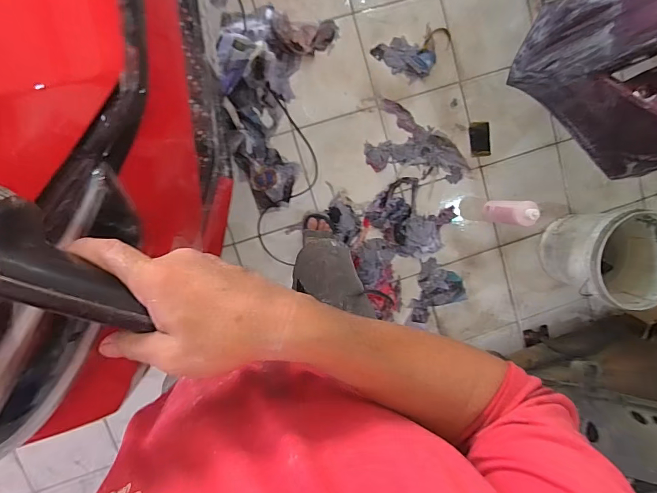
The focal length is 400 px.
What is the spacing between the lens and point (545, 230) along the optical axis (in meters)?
1.441

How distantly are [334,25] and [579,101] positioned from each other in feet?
2.482

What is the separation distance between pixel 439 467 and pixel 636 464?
3.694 feet

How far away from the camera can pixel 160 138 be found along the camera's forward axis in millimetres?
669

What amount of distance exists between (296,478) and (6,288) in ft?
0.665

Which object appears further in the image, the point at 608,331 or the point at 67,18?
the point at 608,331

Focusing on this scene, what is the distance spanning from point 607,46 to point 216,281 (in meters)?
1.002

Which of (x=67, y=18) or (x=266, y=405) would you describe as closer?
(x=266, y=405)

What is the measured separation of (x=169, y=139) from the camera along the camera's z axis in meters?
0.674

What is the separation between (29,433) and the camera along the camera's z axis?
20.68 inches

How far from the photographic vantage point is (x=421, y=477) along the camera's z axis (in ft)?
0.790

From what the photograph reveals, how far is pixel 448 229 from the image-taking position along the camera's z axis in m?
1.397

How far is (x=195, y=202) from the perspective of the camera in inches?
28.98

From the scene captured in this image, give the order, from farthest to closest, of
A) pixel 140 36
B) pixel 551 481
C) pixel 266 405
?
pixel 140 36 → pixel 266 405 → pixel 551 481

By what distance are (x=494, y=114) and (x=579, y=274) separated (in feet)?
1.932

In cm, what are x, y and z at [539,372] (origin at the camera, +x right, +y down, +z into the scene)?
(67.2, 40.1, 126.1)

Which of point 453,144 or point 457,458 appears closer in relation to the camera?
point 457,458

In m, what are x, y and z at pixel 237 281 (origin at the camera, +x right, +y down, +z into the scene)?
(-0.061, 0.024, 0.276)

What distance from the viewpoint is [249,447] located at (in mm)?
278

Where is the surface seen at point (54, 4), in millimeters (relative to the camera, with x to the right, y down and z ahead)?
(-334, -297, 506)

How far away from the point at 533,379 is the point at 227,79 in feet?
3.385

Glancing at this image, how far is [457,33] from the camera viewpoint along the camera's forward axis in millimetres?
1311

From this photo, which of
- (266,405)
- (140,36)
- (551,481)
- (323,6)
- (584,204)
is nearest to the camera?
(551,481)
